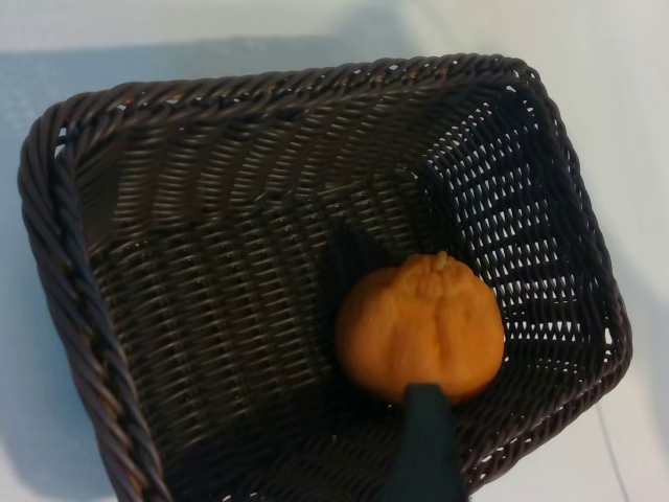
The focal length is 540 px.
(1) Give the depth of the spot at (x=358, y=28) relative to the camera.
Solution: 352 millimeters
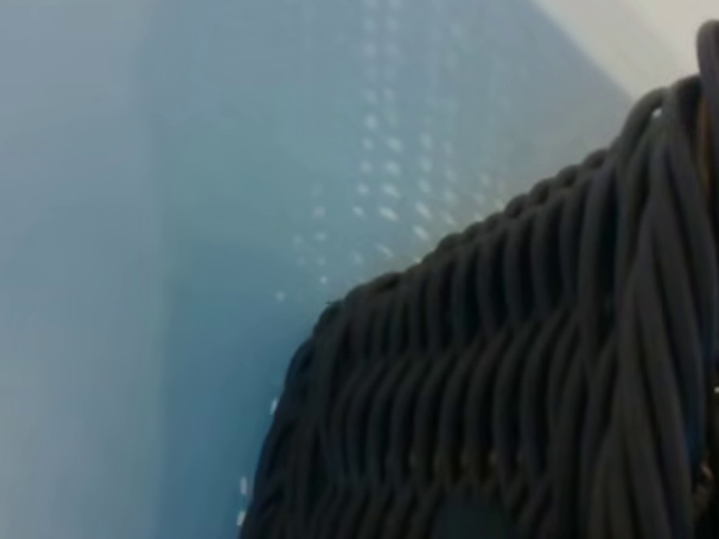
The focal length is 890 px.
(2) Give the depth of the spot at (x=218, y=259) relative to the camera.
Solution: 194 millimeters
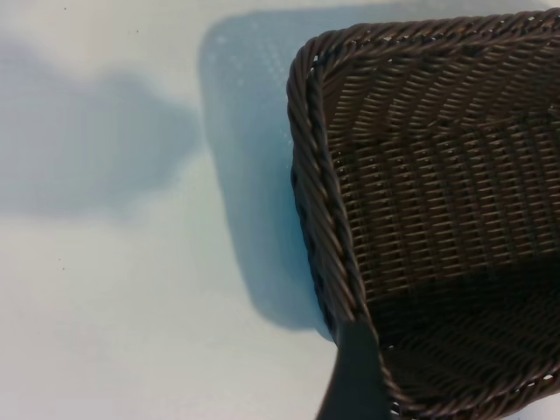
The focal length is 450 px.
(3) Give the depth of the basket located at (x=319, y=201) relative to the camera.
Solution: 233 millimeters
